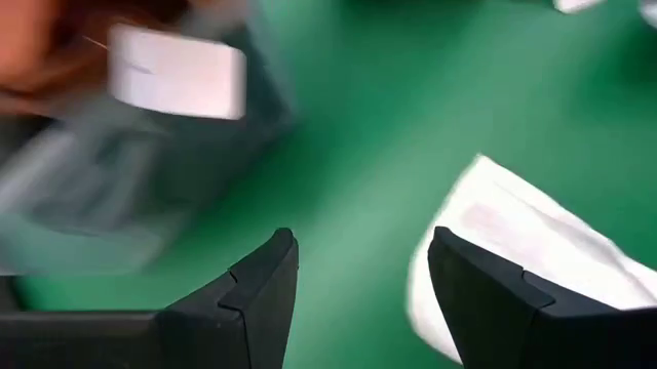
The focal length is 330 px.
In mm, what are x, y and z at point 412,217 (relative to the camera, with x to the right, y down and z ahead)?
(63, 23, 260)

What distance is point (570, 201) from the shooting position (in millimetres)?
240

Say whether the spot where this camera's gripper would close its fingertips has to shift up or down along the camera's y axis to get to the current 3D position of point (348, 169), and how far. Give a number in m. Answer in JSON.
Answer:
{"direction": "up", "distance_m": 0.035}

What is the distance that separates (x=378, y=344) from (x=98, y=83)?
234 millimetres

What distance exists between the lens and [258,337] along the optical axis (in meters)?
0.065

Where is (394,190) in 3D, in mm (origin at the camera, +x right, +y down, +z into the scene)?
(51, 2, 270)

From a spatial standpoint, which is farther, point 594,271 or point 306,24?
point 306,24

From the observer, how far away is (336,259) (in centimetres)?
26.3

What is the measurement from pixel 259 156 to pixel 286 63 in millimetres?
100

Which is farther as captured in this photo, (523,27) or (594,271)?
(523,27)

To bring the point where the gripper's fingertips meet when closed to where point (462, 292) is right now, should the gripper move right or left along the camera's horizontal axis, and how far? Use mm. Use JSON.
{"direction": "right", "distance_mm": 22}

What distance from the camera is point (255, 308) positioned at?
0.063 m

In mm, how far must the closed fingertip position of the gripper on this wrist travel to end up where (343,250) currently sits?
158

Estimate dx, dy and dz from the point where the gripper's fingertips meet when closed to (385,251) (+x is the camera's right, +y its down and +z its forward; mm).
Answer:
(31, 30, 148)

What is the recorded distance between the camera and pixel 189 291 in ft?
0.929

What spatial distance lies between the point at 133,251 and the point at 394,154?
22.8cm

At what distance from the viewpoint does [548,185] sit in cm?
24.6

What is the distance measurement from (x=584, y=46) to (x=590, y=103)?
5.3cm

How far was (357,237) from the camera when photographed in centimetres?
26.5

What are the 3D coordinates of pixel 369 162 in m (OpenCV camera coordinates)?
(0.031, -0.022, 0.281)

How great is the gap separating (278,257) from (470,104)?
0.250 meters

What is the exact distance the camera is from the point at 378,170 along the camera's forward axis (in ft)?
0.910

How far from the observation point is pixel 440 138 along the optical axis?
0.898 feet

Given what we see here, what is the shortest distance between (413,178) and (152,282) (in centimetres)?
24.4
